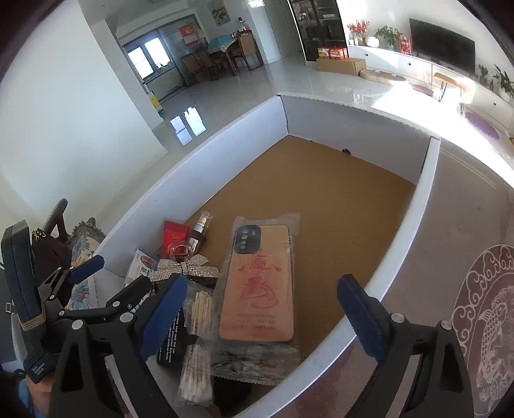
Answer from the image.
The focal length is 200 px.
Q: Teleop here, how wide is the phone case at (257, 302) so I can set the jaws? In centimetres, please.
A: around 7.0 centimetres
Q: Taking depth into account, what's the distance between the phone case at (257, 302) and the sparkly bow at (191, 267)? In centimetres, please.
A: around 9.6 centimetres
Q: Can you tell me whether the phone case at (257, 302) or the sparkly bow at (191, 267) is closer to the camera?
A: the phone case
